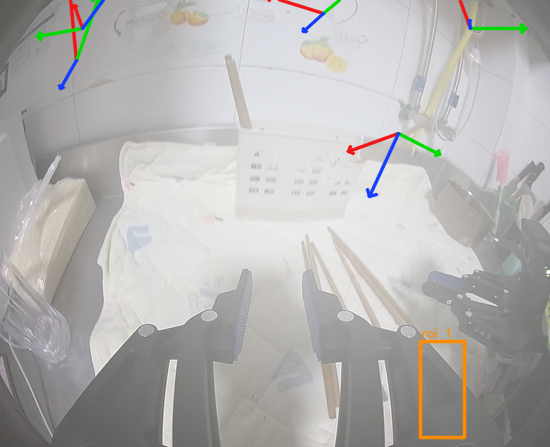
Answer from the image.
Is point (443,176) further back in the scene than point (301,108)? Yep.
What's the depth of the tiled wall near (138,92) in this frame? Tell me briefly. 10.1 in.
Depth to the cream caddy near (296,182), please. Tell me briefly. Around 11.7 in.
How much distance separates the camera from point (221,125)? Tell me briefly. Looks like 13.7 in.
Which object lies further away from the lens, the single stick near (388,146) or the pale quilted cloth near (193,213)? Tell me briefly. The farther one is the pale quilted cloth.
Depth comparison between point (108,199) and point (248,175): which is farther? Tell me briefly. Point (108,199).
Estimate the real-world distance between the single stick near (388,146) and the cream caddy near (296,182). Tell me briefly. Straight line: 5.9 in.
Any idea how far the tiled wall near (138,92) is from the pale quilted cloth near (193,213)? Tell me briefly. Looks like 9.6 in.
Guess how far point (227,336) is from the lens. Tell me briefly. About 2.8 in.
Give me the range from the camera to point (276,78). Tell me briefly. Roughly 12.2 in.
